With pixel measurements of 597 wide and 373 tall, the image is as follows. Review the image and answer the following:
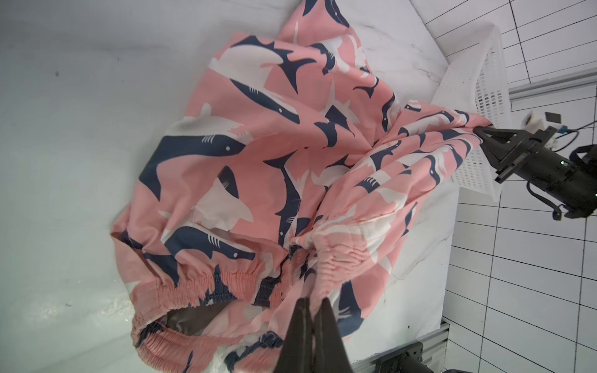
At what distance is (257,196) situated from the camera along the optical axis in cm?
24.3

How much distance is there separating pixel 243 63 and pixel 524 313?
849mm

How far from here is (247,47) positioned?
0.219 metres

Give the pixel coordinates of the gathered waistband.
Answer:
[342, 261]

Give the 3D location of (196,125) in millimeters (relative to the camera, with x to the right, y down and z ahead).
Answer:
(-103, -55, 200)

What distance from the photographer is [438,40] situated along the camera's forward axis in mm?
548

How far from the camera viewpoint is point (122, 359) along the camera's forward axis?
19.5cm

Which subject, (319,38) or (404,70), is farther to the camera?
(404,70)

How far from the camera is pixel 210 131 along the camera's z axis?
20.0 cm

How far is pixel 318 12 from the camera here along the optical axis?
279 mm

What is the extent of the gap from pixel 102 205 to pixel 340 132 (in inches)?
10.19

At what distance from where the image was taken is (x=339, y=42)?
0.292 meters

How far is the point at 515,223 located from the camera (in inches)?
23.78

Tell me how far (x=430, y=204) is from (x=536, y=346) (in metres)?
0.412

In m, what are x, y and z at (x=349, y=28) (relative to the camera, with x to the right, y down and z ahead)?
(0.068, -0.219, 0.309)

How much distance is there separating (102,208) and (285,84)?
213 mm

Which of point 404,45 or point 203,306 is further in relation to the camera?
point 404,45

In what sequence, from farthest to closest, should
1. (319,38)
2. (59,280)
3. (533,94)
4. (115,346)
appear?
(533,94), (319,38), (115,346), (59,280)
